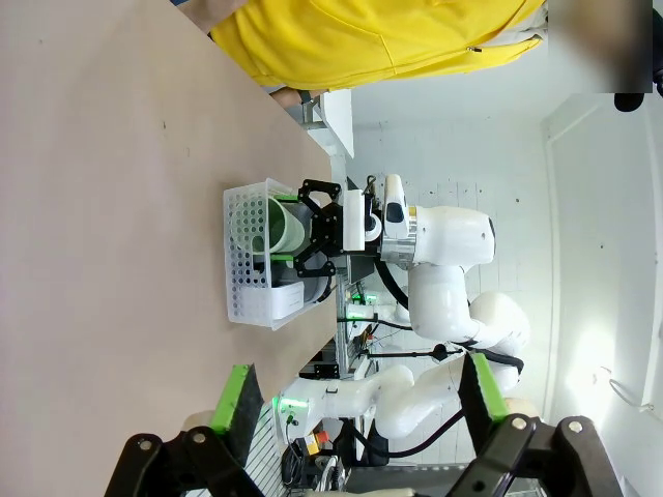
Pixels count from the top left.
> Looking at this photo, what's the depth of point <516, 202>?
It's 3671 mm away.
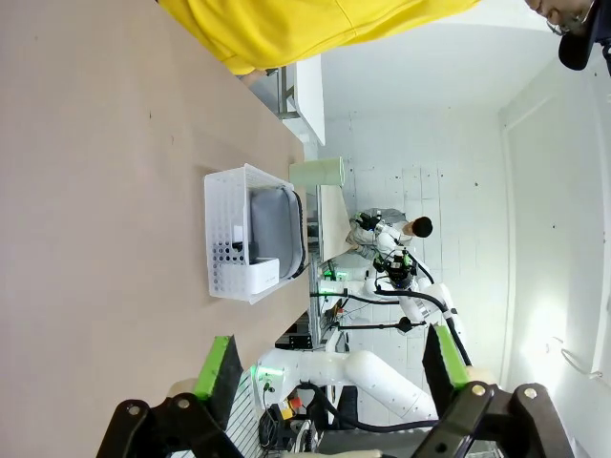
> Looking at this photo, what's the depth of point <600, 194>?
It's 1859 mm away.
